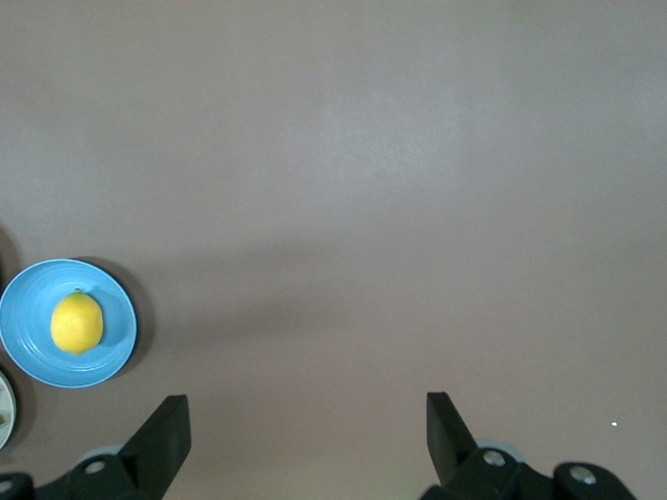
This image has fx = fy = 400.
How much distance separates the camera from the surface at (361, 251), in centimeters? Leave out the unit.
61.3
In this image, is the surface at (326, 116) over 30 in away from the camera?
No
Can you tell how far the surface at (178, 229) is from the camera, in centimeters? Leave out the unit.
59.9
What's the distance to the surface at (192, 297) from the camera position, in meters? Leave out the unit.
0.614
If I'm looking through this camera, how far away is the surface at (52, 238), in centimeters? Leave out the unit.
59.3
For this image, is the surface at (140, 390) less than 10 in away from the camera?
No
